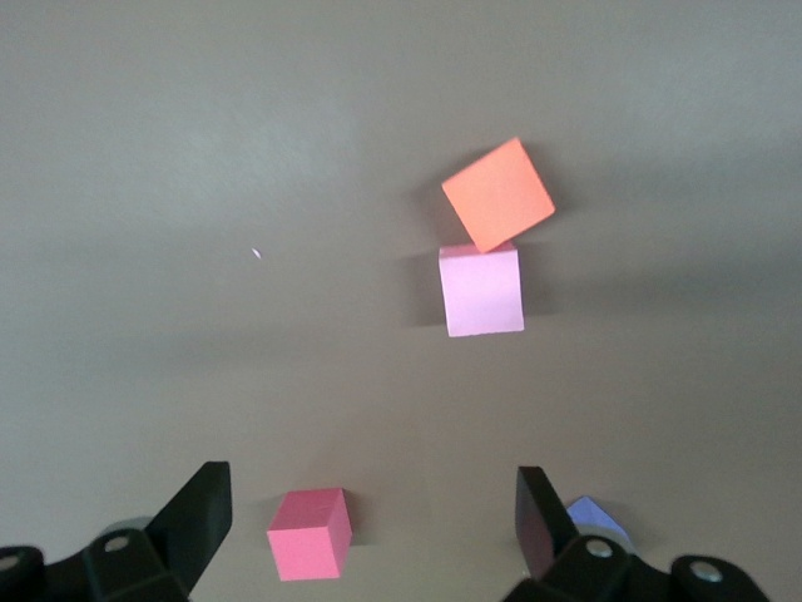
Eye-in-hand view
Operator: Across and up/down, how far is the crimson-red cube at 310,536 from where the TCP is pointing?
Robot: left 7.9 centimeters / down 17.9 centimeters
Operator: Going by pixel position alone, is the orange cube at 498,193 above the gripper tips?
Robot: yes
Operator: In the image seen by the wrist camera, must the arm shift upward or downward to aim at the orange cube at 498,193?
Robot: up
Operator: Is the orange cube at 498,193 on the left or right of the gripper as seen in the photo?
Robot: right
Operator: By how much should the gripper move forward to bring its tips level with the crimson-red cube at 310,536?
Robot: 27.6 centimeters
